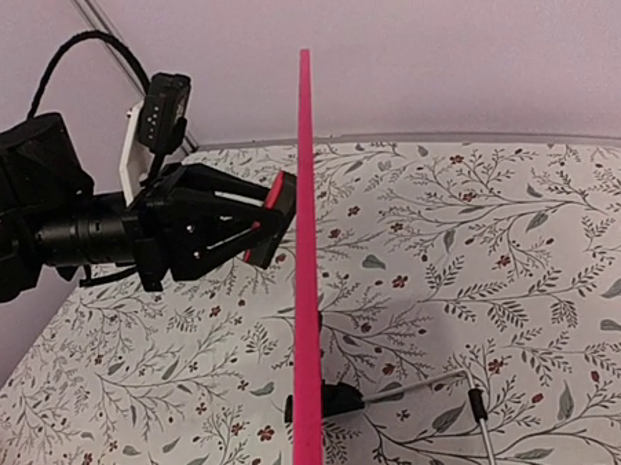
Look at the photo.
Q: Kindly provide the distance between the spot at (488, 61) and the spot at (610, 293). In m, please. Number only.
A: 0.310
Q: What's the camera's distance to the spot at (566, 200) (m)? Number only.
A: 0.441
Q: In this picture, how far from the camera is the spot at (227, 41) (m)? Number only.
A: 0.717
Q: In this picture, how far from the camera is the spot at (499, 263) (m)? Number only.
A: 0.428
